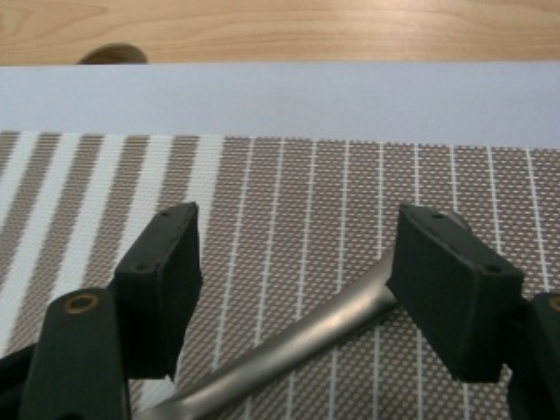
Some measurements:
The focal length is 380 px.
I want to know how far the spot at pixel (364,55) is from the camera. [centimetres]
Approximately 19.5 centimetres.
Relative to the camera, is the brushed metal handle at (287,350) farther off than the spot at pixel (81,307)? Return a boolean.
true
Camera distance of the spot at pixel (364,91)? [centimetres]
Its depth is about 16.0 centimetres.
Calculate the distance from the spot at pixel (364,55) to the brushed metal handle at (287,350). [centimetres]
Straight line: 15.0 centimetres.
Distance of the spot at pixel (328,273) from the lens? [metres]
It's about 0.132 metres away.
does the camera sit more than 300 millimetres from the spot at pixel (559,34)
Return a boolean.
false
